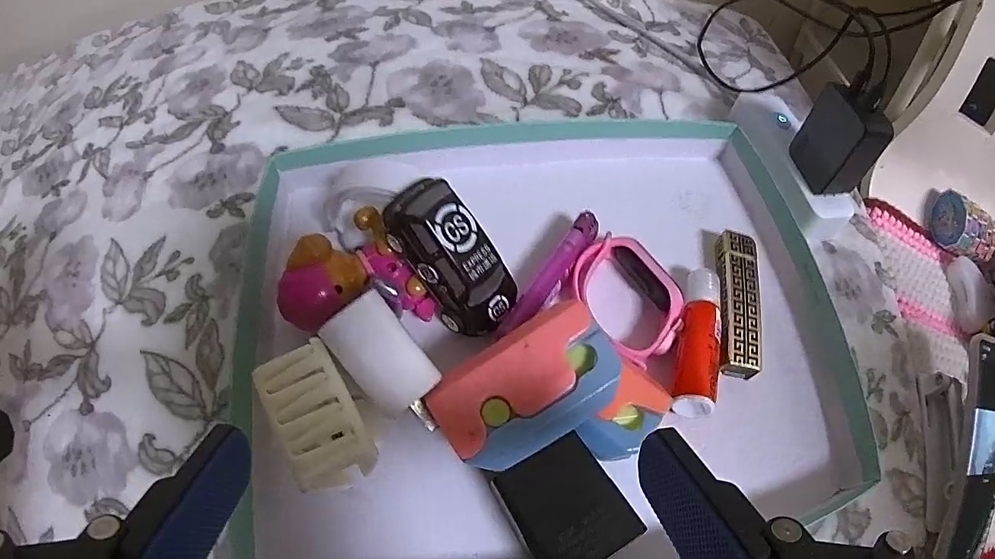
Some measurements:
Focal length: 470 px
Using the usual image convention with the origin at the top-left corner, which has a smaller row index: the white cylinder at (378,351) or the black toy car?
the black toy car
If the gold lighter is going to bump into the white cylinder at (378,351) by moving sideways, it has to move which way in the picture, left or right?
left
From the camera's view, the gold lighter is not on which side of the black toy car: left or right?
left
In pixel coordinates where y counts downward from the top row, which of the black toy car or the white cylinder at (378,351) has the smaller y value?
the black toy car
